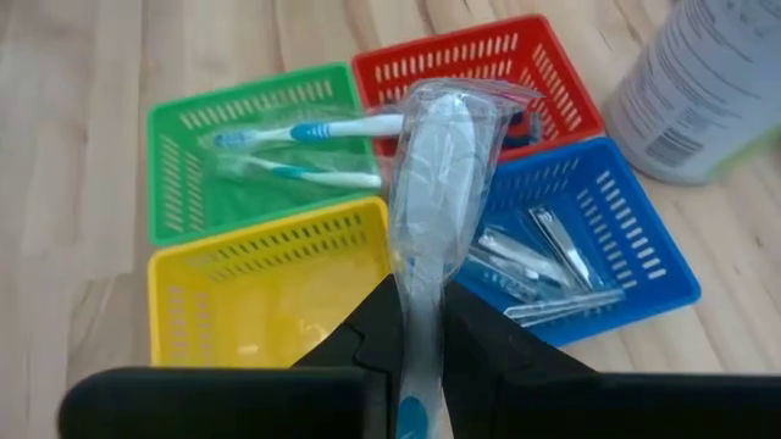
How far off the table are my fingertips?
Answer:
18 centimetres
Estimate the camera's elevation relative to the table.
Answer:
29 centimetres
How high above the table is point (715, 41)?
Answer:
11 centimetres
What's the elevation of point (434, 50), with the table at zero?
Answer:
5 centimetres
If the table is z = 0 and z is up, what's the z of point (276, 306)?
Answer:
0 centimetres
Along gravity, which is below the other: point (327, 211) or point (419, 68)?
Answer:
point (419, 68)
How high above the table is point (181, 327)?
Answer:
4 centimetres
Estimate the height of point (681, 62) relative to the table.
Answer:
9 centimetres
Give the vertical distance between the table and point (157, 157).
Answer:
6 centimetres
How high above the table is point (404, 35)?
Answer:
0 centimetres
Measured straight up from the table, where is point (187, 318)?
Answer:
3 centimetres
